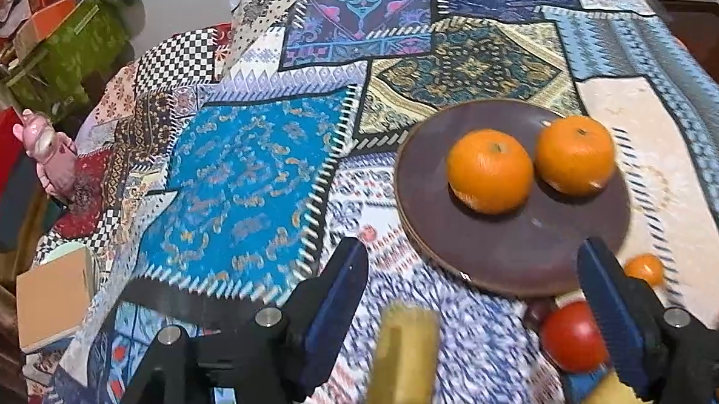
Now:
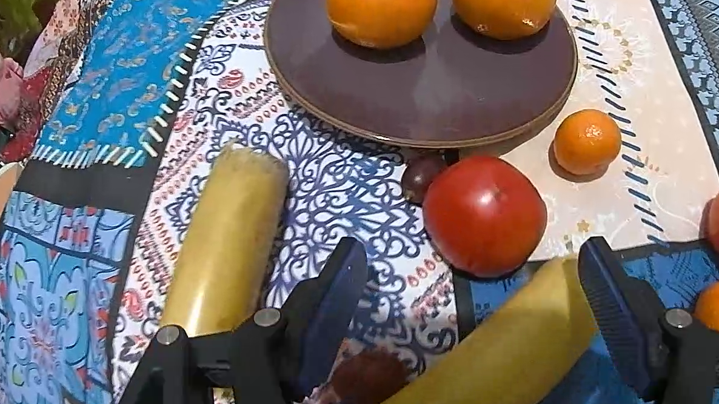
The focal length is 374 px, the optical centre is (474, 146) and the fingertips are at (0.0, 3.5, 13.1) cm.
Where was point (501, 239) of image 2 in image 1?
[594, 352]
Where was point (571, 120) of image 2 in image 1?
[631, 264]
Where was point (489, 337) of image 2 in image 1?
out of view
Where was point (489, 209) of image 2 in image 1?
[588, 337]
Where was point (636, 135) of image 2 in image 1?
[674, 261]
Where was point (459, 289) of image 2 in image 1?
[563, 382]
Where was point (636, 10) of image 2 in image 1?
[672, 150]
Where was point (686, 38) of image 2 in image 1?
[711, 170]
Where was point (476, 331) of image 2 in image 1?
out of view
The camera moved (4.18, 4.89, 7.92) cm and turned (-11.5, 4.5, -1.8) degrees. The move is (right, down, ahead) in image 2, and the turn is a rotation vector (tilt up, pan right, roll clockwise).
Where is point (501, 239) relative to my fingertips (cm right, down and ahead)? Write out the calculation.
In image 1: (594, 352)
Lens distortion: too large to triangulate
Depth ≈ 13.1 cm
Right of the camera = (x − centre x) × depth / focal length = (501 − 474) × 13.1 / 374 = 0.9 cm
Down from the camera = (y − centre y) × depth / focal length = (239 − 146) × 13.1 / 374 = 3.3 cm
From the fingertips = (right, down, depth) − fingertips = (0.9, 3.3, 13.1) − (0.0, 3.5, 13.1) = (0.9, -0.2, 0.0) cm
Would closing now pinch that exact spot? yes
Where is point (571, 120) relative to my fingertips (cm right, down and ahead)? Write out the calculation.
In image 1: (631, 264)
Lens distortion: too large to triangulate
Depth ≈ 17.6 cm
Right of the camera ≈ 4.7 cm
Down from the camera ≈ -1.3 cm
From the fingertips = (right, down, depth) − fingertips = (4.7, -1.3, 17.6) − (0.0, 3.5, 13.1) = (4.7, -4.8, 4.5) cm
Would closing now pinch that exact spot? no
